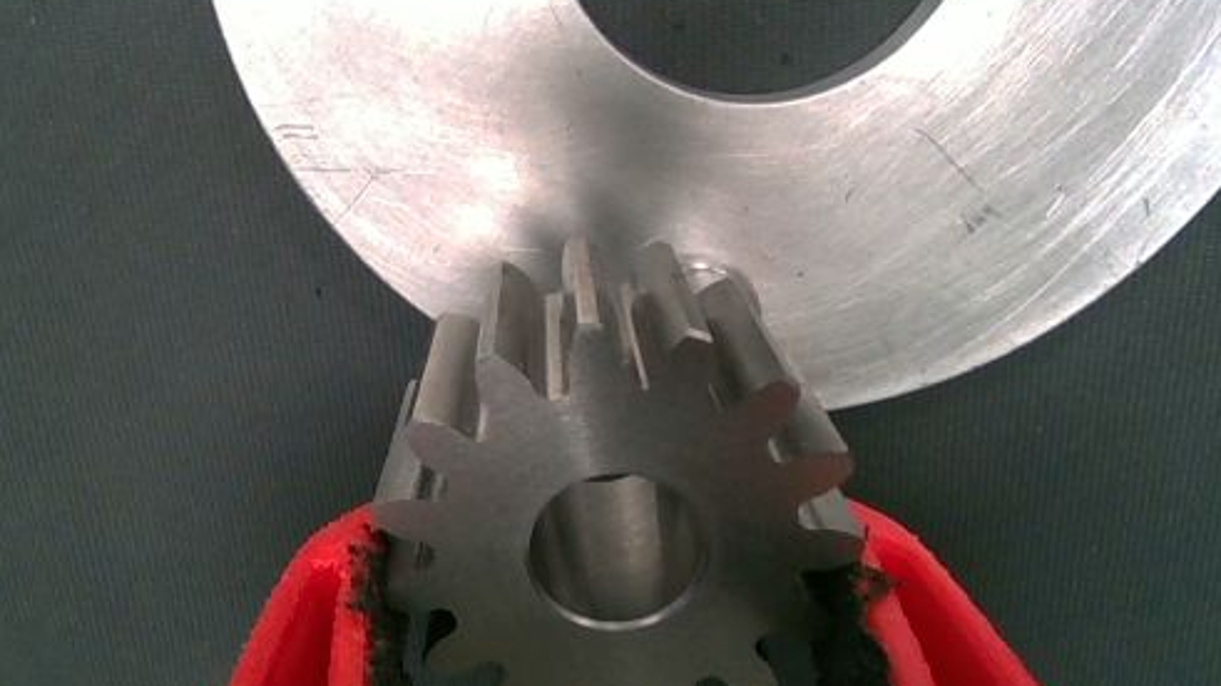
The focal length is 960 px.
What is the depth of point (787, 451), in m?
0.079
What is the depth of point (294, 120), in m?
0.126
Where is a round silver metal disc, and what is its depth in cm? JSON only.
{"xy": [933, 207], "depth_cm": 12.3}
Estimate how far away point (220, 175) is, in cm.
13.2
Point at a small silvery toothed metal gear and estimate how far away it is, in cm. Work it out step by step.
Pixel: (578, 582)
Edge pixels: (428, 613), (795, 378)
Size in pixels = √((795 - 428)² + (613 - 378)²) = 436 px
Physical size ≈ 3.8 cm
Distance from the camera = focal length · physical size / size in pixels = 960 · 3.8 / 436 = 8.4 cm
